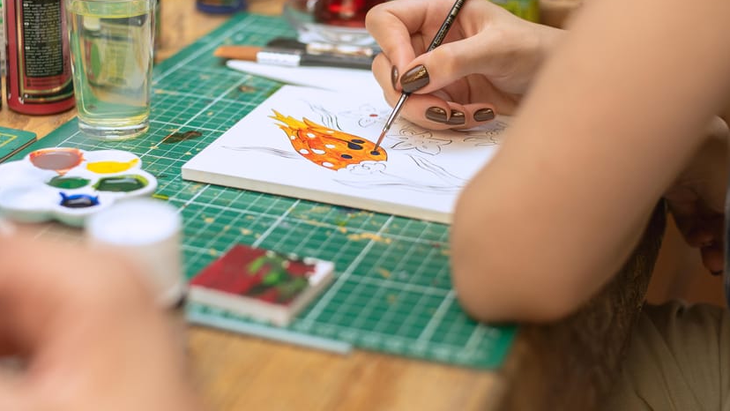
**Question:** Estimate depth: the pencil sketch on paper.
**Answer:** 1006 mm, roughly.

**Question:** In three-dimensional space, how far apart are the pencil sketch on paper at (344, 155) and point (324, 59)?
**Answer:** My estimate is 191 mm.

**Question:** Tell which is farther away: the red paint bottle at (36, 11) or the green cutting mat at (359, 242).
**Answer:** The farther one is the red paint bottle.

**Question:** The white flower-shaped palette — depth?
**Answer:** 944 mm.

**Question:** Nearer to camera: point (216, 101), or point (705, 68)?
**Answer:** Should be point (705, 68).

